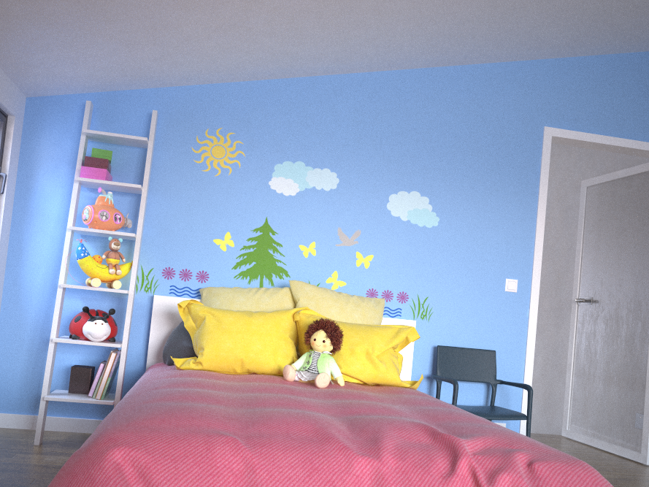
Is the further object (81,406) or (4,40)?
(81,406)

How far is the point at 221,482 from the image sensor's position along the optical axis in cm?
162

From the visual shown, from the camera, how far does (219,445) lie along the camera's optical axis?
170cm

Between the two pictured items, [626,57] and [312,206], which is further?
[626,57]

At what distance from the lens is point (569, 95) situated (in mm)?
4283

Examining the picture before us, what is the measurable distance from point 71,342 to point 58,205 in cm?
84

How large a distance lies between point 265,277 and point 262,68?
47.2 inches

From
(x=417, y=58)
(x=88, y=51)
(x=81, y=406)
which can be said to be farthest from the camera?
(x=417, y=58)

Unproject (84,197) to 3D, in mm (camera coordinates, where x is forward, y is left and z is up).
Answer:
(3673, 1366, 261)

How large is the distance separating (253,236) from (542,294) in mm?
3363

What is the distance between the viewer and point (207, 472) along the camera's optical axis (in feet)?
5.35

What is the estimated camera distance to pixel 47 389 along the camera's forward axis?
10.6ft

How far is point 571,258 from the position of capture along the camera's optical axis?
567 centimetres

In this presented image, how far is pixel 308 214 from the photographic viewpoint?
3901 millimetres

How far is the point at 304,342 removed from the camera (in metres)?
3.09

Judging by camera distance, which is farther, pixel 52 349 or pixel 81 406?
pixel 81 406

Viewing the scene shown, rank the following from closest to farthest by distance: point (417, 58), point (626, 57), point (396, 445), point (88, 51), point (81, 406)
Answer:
point (396, 445)
point (88, 51)
point (81, 406)
point (417, 58)
point (626, 57)

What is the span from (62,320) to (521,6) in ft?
9.73

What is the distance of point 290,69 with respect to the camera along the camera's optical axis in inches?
150

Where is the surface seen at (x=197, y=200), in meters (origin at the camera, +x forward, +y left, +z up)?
(3.79, 0.74, 0.25)

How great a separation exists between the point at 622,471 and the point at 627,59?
2.66 meters

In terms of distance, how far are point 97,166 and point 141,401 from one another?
1.75 m

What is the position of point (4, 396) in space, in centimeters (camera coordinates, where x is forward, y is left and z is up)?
(350, 177, -85)
